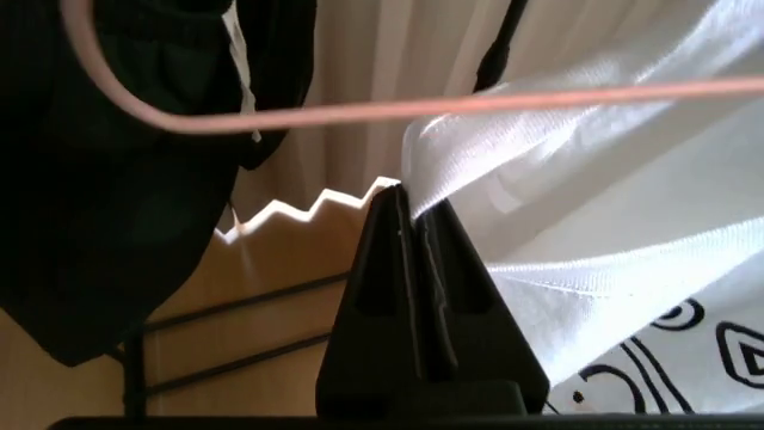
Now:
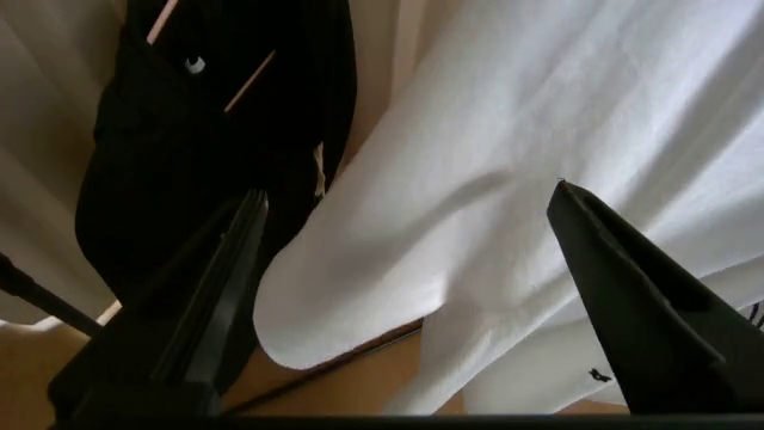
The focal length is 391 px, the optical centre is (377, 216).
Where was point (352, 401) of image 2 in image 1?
[297, 392]
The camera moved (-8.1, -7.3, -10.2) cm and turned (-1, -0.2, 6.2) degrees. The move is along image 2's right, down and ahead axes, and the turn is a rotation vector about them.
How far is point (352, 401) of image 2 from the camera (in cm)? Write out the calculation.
Same point in image 1: (297, 392)
Lens distortion: small
Corrected for the turn = (297, 392) rotated by (1, 0.2, -6.2) degrees = (318, 391)
Shift in x = 318 − 352 = -34 px
Pixels from centre = 318 − 377 = -59 px
Depth = (focal length × move right − pixels from centre × move ahead) ÷ shift = (391 × (-8.1) − (-59) × (-10.2)) ÷ (-34) = (-3167.1 − 601.8) ÷ (-34) = -3768.9 ÷ (-34) = 110.9 cm
